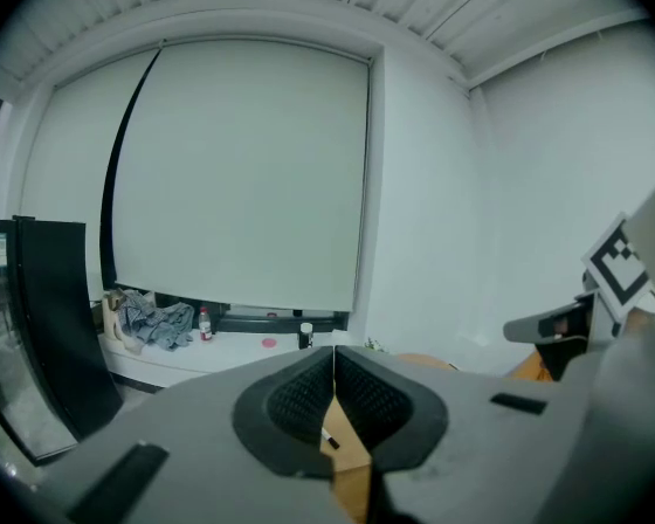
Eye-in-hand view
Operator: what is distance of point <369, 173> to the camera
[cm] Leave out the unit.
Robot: 99.2
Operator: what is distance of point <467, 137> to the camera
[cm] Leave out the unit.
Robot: 97.3
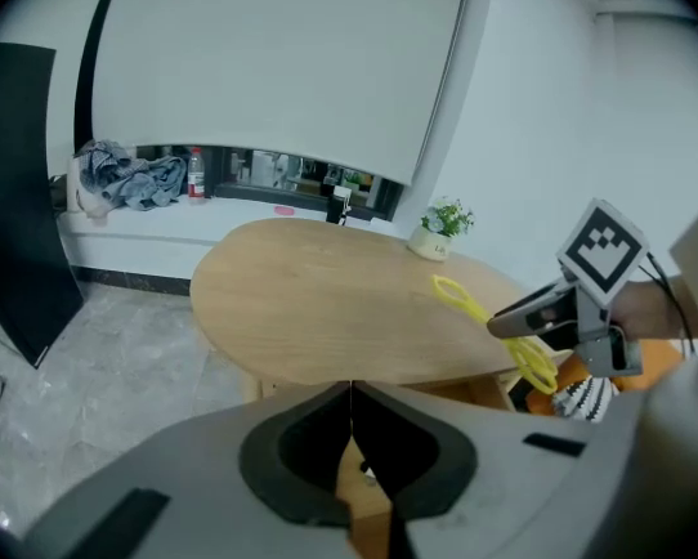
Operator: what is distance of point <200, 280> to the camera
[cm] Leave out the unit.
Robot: 22.3
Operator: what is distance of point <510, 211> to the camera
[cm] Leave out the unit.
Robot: 76.2
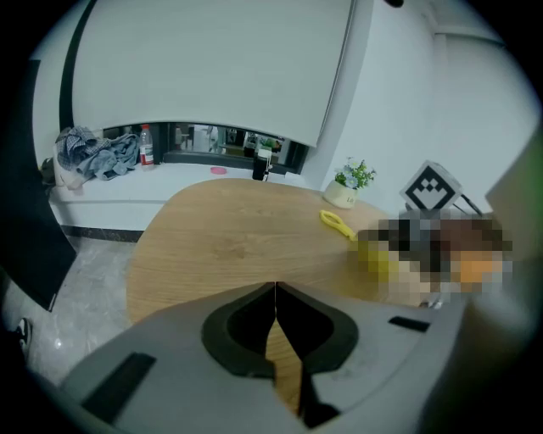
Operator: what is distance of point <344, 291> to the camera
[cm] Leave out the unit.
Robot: 15.1
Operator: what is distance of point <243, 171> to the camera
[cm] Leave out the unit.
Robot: 73.1
